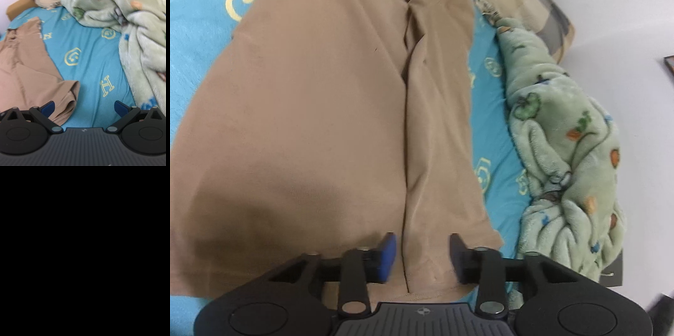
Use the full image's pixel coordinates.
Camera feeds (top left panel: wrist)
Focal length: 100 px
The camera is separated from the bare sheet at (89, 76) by 27.9cm.
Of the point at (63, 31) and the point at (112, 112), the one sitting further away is the point at (63, 31).
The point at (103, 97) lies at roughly 24.6cm from the camera.
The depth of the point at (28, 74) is 27.3cm.
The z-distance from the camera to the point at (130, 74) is 22.3cm.
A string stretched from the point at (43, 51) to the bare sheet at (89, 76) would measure 19.5cm.
